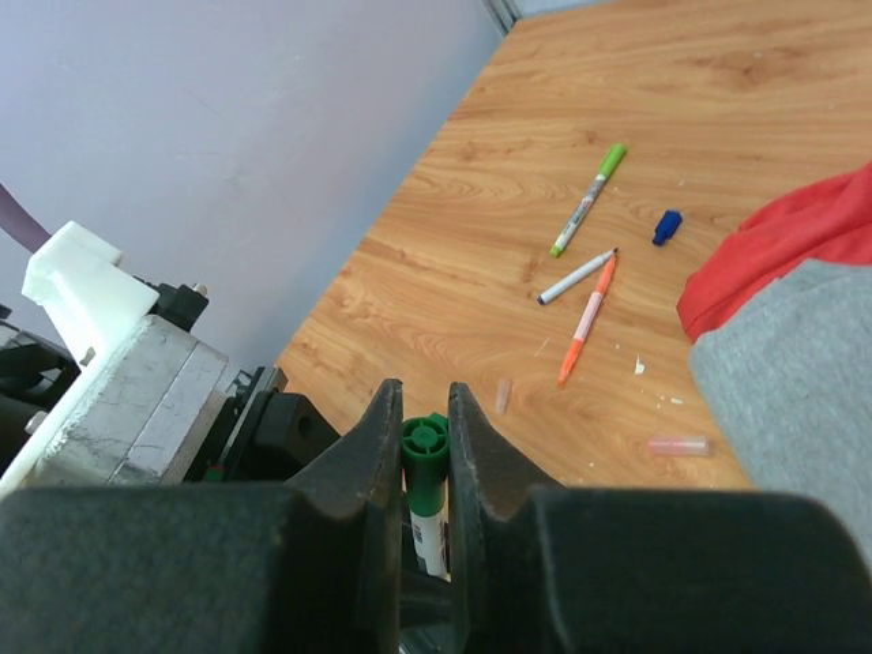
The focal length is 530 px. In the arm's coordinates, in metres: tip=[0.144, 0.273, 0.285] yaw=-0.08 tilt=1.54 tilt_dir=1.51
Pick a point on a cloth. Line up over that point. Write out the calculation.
Cloth: at (822, 221)
Going straight down, the gripper lands at: (673, 582)
Offset right in the picture ≈ 0.165 m
Offset up in the picture ≈ 0.205 m
Picture right, in the arm's axes = (cos(yaw), sin(yaw)) = (cos(-0.08), sin(-0.08)) = (0.997, -0.080)
Picture up, in the arm's axes = (-sin(yaw), cos(yaw)) = (0.080, 0.997)
Move = offset right × picture right + offset up × picture up = 0.165 × (0.997, -0.080) + 0.205 × (0.080, 0.997) = (0.181, 0.191) m
New position = tip + move = (0.144, 0.273) + (0.181, 0.191) = (0.325, 0.464) m
Length of the move = √(0.181² + 0.191²) = 0.263 m
Lined up before moving (within 0.02 m)? 0.263 ≥ 0.02, so no
